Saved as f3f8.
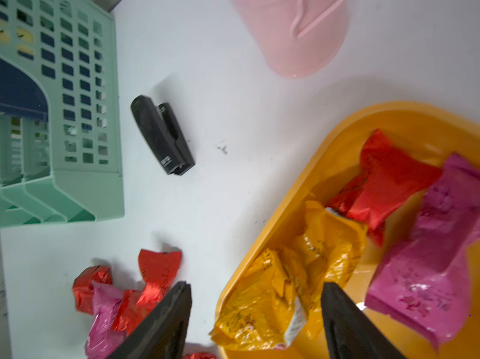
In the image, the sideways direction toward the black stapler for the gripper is left.
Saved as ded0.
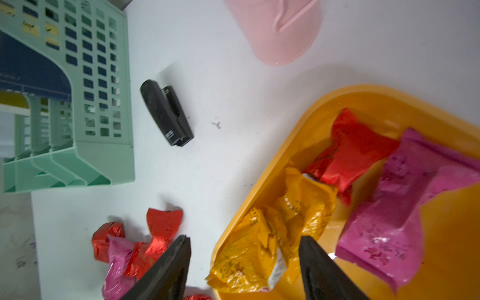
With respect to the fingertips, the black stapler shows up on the left side of the frame.
